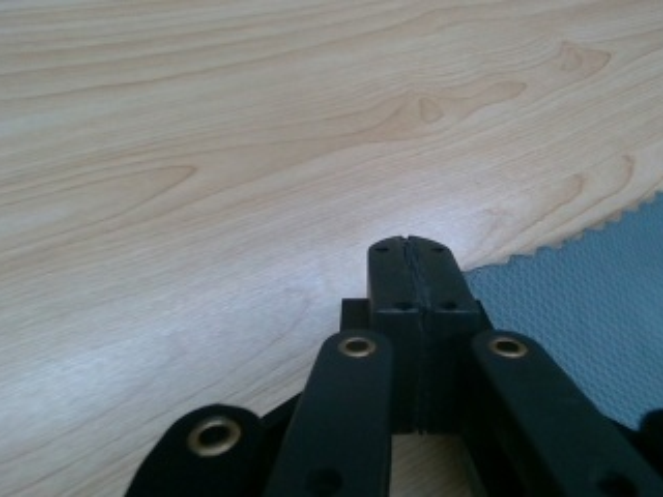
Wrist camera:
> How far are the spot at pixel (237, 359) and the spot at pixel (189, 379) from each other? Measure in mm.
15 mm
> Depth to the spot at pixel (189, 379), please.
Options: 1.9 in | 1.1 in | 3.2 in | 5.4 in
5.4 in
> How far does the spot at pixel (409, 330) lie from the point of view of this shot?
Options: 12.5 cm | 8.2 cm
8.2 cm
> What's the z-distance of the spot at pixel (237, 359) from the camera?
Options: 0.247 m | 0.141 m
0.141 m
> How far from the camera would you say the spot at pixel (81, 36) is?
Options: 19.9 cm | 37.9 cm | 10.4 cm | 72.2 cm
19.9 cm
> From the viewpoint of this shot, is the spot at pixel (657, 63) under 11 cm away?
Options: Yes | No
No
